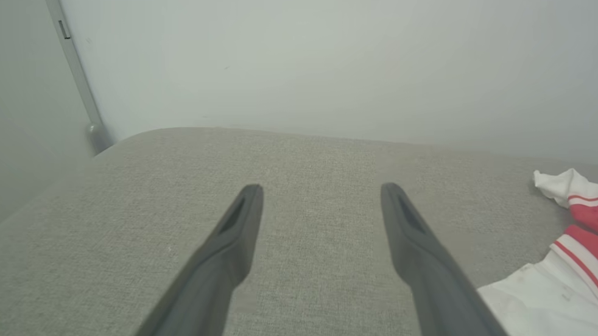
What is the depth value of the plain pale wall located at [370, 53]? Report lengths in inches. 21.6 in
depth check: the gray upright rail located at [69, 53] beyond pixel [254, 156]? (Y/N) Y
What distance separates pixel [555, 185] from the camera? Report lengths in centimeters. 28.8 cm
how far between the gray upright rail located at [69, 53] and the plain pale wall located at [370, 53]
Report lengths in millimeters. 611 mm
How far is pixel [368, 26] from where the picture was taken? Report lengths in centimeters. 52.7 cm
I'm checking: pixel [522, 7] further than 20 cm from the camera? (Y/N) Y
